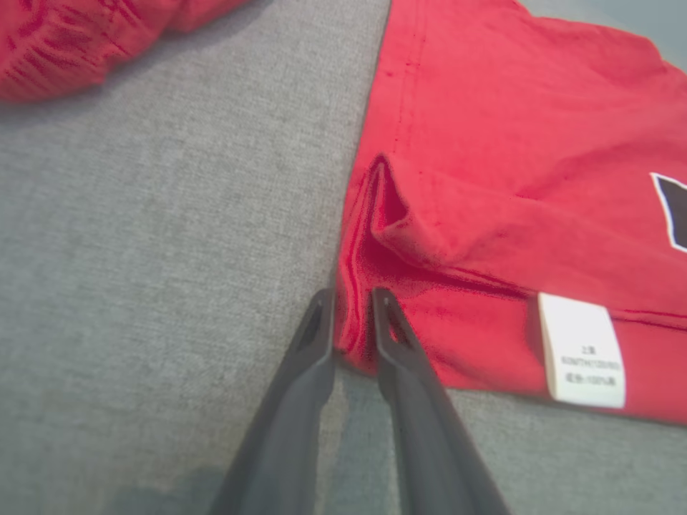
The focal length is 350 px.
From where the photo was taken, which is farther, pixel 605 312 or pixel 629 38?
pixel 629 38

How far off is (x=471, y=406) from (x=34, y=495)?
4.28 inches

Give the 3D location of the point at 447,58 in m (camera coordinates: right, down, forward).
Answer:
(0.047, -0.090, 0.155)

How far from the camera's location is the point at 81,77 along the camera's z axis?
0.10 m

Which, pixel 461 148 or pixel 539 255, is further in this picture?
pixel 461 148

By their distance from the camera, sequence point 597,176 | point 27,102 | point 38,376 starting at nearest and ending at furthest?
point 38,376 < point 27,102 < point 597,176

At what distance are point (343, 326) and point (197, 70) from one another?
0.335ft

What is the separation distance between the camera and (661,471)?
11.1cm

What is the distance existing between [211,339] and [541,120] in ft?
0.52

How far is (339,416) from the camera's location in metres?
0.10

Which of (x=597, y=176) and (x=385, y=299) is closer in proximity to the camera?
(x=385, y=299)

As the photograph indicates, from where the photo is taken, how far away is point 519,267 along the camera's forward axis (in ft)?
0.37

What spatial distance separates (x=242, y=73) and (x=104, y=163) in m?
0.06

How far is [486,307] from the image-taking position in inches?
4.34

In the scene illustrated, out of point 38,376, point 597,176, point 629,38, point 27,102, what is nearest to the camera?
point 38,376

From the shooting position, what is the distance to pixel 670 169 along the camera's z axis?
0.532 ft

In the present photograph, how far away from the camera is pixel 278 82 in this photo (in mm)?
129

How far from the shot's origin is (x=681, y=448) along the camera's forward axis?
115 mm

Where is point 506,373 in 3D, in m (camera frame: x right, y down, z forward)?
(0.048, 0.034, 0.103)

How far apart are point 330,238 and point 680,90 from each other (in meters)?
0.24

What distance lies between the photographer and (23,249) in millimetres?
91

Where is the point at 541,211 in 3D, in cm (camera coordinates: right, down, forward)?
(6.6, -1.5, 11.6)
